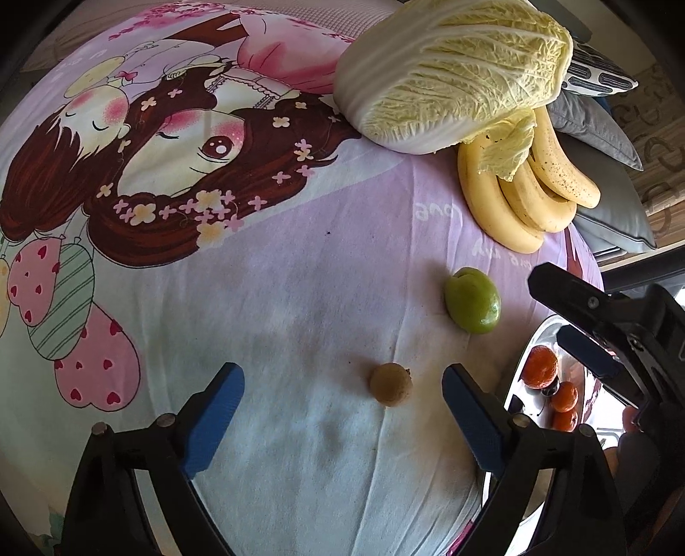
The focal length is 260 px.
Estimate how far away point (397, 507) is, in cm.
13.6
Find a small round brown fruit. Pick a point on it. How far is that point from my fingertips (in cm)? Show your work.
Where the fingertips would meet: pixel (340, 362), depth ≈ 13.1 cm
Small round brown fruit: pixel (391, 385), depth ≈ 13.6 cm
Ahead = object depth − fingertip depth = 13.6 − 13.1 = 0.5 cm
Right of the fingertips ≈ 2.7 cm
Down from the fingertips ≈ 1.5 cm
Distance = √(ahead² + right² + down²) = √(0.5² + 2.7² + 1.5²) = 3.1 cm
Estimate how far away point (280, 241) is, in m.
0.144
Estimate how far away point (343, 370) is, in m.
0.145
